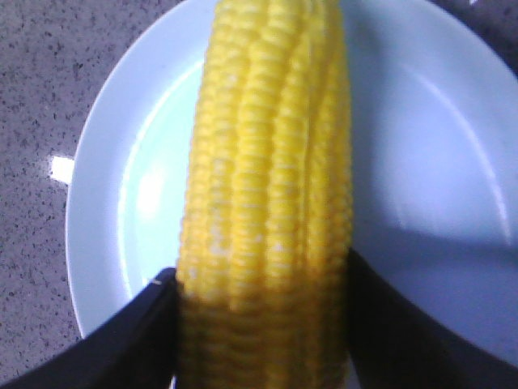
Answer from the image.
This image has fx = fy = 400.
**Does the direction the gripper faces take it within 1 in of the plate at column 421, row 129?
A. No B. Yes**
A

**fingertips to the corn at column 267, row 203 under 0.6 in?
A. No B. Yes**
A

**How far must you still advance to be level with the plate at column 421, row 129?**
0.022 m.

